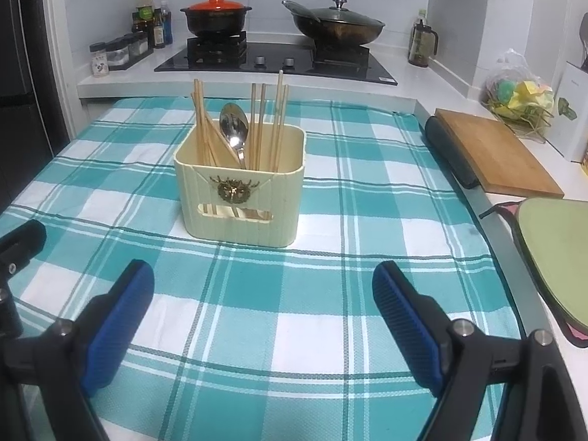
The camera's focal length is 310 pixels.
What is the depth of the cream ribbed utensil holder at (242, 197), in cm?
38.0
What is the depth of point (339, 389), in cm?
25.5
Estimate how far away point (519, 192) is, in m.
0.401
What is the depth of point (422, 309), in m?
0.086
